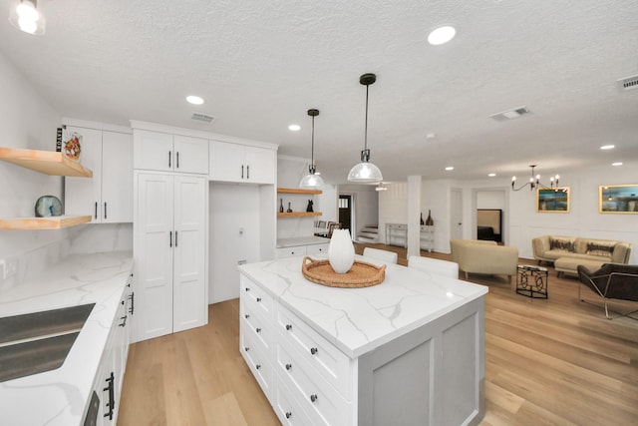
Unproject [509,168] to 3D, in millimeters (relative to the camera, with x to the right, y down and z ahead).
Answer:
(4226, -993, 5312)

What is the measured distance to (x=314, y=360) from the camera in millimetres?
1240

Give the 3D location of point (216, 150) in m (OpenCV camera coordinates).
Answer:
(-1.31, -0.81, 3.08)

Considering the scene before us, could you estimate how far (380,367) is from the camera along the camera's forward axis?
43.5 inches

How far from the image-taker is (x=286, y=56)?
4.87 ft

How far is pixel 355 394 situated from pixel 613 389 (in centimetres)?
252

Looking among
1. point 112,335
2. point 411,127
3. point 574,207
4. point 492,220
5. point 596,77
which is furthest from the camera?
point 492,220

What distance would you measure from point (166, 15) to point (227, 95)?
83 centimetres

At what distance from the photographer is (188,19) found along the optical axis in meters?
1.20

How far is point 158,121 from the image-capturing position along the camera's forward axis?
2586 mm

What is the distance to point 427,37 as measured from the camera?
131cm

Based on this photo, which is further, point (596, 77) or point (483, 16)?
point (596, 77)

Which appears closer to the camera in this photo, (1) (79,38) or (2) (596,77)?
(1) (79,38)

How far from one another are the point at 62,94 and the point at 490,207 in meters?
11.7

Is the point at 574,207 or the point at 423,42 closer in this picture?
the point at 423,42

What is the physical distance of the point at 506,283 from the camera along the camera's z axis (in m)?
4.61

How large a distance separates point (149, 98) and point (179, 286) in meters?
2.04

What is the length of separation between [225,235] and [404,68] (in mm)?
3192

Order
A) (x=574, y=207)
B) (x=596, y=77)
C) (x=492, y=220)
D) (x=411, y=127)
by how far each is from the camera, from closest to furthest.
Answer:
(x=596, y=77) < (x=411, y=127) < (x=574, y=207) < (x=492, y=220)

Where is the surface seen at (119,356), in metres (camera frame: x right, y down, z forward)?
(-1.38, 0.99, 1.66)

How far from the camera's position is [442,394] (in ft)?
4.57

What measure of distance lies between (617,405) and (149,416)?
3.44 metres

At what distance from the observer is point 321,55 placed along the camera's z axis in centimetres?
147
